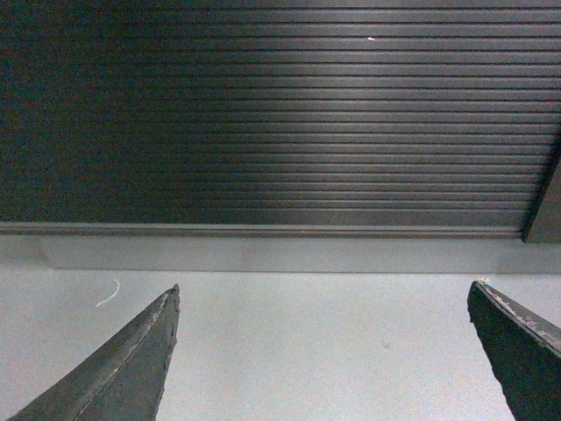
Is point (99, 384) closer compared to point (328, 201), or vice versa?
point (99, 384)

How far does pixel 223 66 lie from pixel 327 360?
0.634 m

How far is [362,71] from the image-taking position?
67.4 cm

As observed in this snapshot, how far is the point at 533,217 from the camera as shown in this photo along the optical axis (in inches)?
31.79

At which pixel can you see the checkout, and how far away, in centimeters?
(263, 114), 71.9 centimeters

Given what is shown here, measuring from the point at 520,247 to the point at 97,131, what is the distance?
40.75 inches

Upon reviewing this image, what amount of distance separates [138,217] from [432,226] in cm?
70.2

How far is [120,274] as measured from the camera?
958 mm

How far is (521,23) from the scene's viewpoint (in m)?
0.629

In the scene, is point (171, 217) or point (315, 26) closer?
point (315, 26)

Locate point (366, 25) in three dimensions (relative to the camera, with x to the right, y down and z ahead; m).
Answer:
(0.143, -0.348, 0.638)

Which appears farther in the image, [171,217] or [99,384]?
[171,217]

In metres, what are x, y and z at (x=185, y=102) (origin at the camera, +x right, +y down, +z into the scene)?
(-0.206, -0.232, 0.709)

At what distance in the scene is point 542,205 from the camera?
30.85 inches

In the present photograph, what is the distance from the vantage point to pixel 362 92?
69.4 cm

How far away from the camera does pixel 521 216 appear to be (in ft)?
2.715

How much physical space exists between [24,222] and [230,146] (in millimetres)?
554

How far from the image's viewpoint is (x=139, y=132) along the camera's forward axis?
2.428 ft
